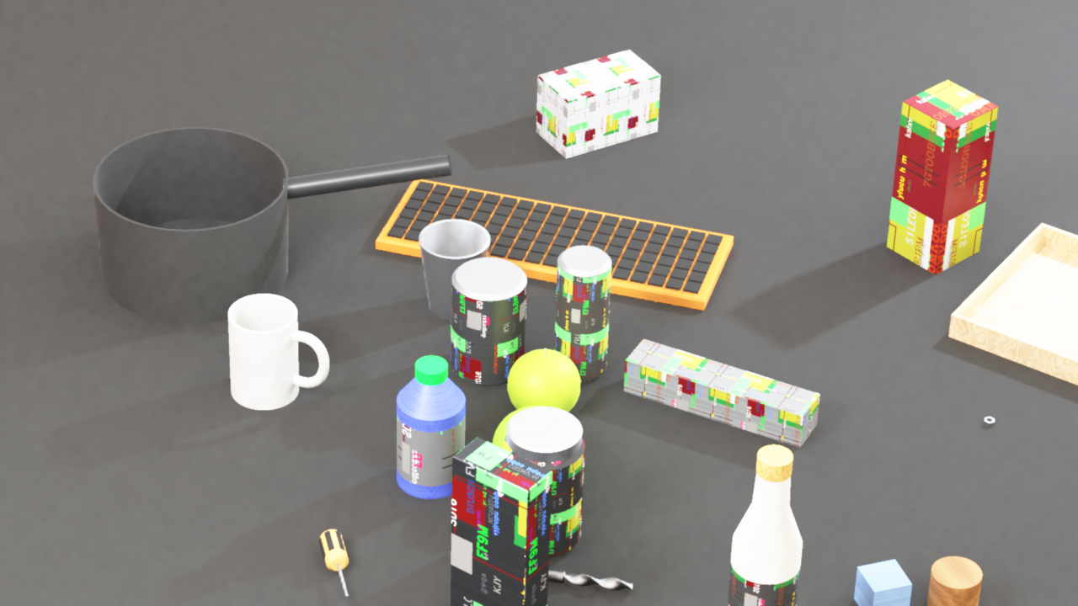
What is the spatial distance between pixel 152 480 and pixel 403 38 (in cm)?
88.1

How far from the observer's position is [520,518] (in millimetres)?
2631

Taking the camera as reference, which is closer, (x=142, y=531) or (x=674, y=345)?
(x=142, y=531)

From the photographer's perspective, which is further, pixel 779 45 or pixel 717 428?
pixel 779 45

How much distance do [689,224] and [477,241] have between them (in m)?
0.278

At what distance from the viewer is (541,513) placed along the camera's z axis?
2.647 m

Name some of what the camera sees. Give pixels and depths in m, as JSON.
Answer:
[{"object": "mug", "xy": [269, 353], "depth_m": 2.958}, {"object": "bottle", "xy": [767, 539], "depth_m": 2.600}]

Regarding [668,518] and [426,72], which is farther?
[426,72]

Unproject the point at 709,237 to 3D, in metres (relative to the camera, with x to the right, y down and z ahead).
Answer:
(0.181, -0.069, 3.241)

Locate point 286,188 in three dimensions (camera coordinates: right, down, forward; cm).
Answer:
(-25.8, -11.7, 311.9)

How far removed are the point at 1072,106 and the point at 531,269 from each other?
0.731 m

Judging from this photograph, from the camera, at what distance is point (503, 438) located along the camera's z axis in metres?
2.868

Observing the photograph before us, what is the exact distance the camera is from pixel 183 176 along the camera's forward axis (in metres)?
3.237

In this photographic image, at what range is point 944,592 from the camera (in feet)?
9.005

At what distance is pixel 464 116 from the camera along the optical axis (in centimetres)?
346.4

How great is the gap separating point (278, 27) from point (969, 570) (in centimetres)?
124.6

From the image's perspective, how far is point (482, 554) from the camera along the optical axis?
2.684 metres

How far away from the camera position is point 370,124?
3.445 metres
